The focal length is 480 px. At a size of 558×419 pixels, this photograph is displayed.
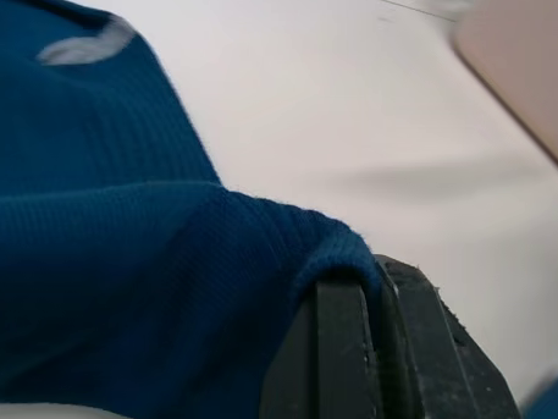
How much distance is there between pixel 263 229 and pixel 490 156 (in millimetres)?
223

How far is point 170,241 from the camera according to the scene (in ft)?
0.33

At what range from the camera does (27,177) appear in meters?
0.12

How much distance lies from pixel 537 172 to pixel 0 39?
29.1 centimetres

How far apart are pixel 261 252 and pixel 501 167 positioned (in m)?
0.23

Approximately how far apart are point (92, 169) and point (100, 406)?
6.2 cm

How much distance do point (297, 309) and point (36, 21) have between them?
0.452ft

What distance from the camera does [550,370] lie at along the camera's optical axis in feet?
0.61

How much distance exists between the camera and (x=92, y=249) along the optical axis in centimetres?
9.3

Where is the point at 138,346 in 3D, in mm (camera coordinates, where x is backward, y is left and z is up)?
(-105, 30, -29)

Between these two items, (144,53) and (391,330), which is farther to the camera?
(144,53)

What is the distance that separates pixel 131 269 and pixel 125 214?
11 millimetres

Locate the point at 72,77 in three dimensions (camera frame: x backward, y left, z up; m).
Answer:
(-0.153, 0.063, 0.040)

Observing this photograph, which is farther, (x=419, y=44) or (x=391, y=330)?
(x=419, y=44)

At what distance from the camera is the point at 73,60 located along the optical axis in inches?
6.27

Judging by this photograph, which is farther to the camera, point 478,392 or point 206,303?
point 206,303

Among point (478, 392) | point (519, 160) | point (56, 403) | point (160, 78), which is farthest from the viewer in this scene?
point (519, 160)

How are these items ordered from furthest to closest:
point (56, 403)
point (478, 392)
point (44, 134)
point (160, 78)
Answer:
point (160, 78), point (44, 134), point (56, 403), point (478, 392)

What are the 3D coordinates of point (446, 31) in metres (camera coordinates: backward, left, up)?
(-0.359, -0.126, 0.135)

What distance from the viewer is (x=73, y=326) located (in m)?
0.10

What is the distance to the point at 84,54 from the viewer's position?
0.16 meters

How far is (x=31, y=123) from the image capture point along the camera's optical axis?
134 millimetres

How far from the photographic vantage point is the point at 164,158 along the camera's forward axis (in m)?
0.15
